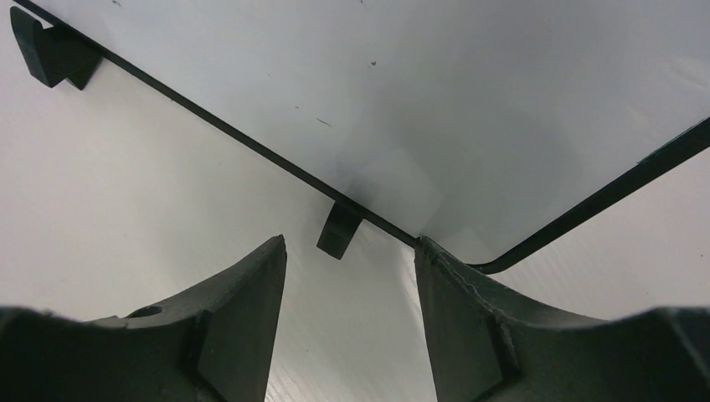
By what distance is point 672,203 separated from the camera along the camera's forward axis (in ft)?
0.614

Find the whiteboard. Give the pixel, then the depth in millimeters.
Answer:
(469,100), 106 millimeters

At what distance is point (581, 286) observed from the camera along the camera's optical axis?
0.592ft

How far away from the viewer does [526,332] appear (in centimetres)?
5.4

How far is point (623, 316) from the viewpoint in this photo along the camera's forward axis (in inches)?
7.29

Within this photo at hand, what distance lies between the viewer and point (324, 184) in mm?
162

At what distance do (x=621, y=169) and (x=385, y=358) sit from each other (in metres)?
0.128

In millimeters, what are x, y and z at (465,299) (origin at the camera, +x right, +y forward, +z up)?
(26, 83, -22)

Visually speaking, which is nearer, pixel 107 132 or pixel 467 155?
pixel 467 155

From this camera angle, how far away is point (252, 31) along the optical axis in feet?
0.398

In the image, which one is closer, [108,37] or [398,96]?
[398,96]

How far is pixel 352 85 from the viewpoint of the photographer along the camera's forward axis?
119 millimetres

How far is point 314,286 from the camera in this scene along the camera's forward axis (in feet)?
0.582

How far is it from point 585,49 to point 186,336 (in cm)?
10.6

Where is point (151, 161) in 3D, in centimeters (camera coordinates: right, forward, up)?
(-10.0, 17.9, 2.0)

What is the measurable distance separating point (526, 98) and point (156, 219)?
0.551 ft

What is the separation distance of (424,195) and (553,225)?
0.148 feet
